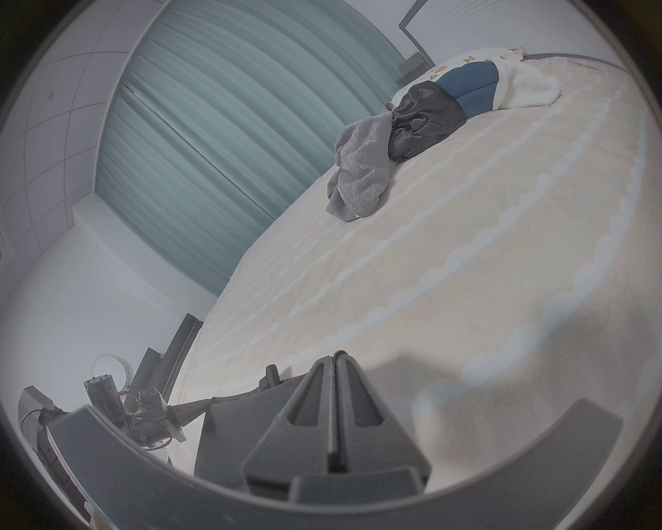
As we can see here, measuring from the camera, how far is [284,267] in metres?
0.410

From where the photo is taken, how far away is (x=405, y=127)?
0.279m

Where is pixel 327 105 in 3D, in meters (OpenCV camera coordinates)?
(-0.023, -1.169, 1.038)

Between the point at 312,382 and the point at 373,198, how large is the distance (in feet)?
0.816

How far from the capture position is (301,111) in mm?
1063

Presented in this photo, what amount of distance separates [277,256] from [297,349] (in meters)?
0.384

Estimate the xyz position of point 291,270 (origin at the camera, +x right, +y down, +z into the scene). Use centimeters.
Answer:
(-8.1, 1.0, 36.5)

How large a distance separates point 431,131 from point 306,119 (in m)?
1.256

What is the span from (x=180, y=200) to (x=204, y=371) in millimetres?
1861

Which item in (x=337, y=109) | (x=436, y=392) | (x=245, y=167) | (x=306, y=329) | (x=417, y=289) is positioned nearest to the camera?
(x=436, y=392)

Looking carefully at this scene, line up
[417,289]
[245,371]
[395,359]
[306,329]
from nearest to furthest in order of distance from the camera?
[395,359]
[417,289]
[306,329]
[245,371]

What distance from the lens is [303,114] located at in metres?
1.075

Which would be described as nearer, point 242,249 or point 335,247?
point 335,247

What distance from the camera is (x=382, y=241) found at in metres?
0.208

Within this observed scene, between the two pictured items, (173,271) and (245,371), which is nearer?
(245,371)

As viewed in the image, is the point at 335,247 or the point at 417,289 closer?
the point at 417,289

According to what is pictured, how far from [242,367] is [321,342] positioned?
190mm

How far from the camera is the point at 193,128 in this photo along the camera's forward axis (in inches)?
41.24

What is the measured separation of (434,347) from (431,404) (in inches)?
1.40

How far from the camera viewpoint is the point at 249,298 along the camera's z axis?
479 millimetres

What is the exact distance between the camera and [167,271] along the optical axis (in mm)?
1877

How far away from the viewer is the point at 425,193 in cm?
20.2

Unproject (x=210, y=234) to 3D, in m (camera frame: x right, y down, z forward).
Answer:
(-1.305, -0.333, 1.713)
